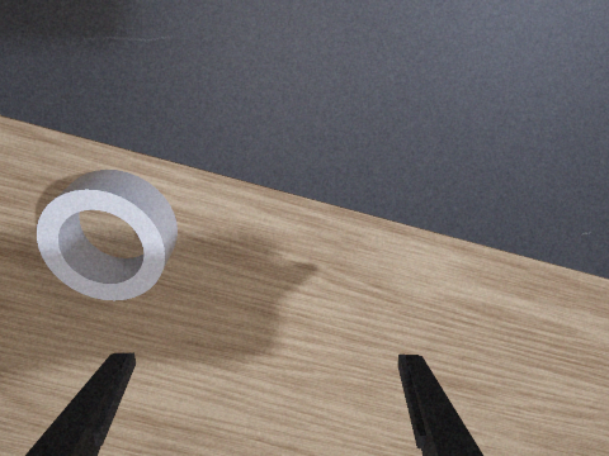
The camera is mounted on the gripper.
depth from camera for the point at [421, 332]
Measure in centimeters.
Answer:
about 22.8 centimeters
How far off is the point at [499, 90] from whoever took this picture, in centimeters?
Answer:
about 17.8 centimeters
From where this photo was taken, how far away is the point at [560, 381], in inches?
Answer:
about 9.4 inches
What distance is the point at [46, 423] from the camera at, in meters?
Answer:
about 0.264 meters
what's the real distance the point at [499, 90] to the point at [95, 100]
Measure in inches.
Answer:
about 5.6 inches
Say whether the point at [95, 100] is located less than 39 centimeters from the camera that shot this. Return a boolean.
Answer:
true
